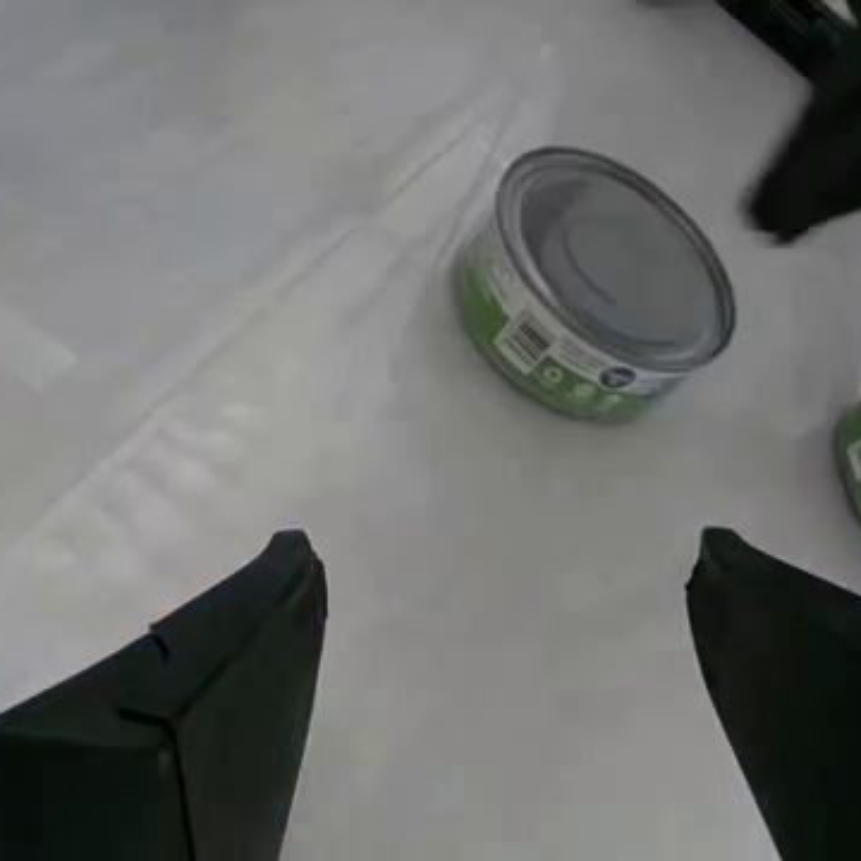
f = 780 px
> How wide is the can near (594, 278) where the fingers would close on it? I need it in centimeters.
About 7.5cm
